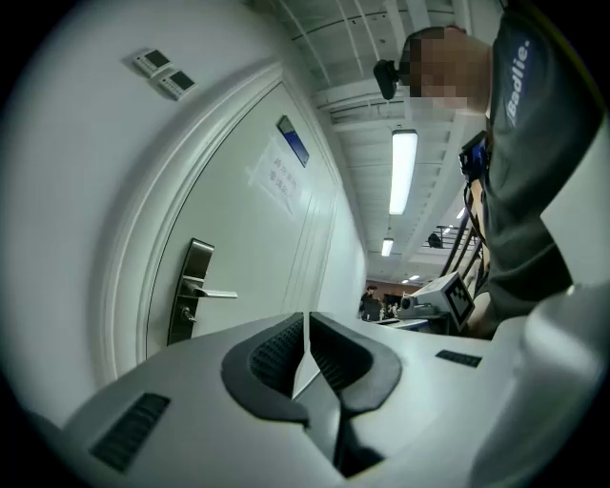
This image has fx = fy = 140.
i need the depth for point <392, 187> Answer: 135.4 cm
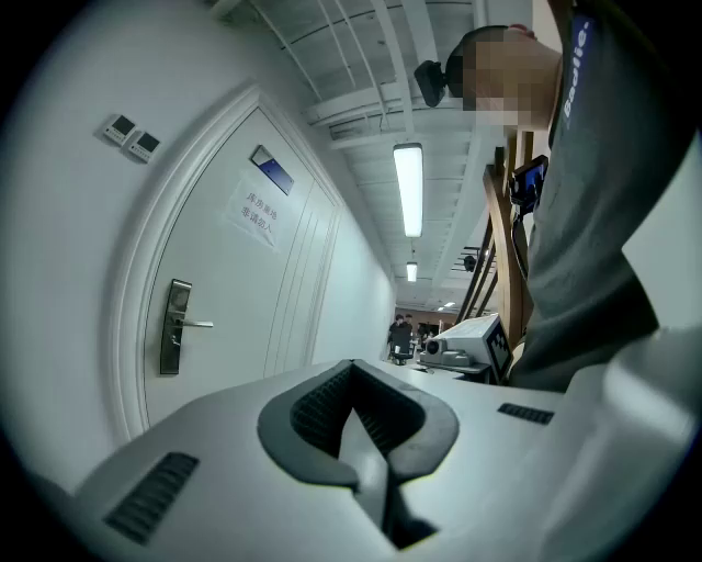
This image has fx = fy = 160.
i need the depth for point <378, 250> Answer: 282.0 cm
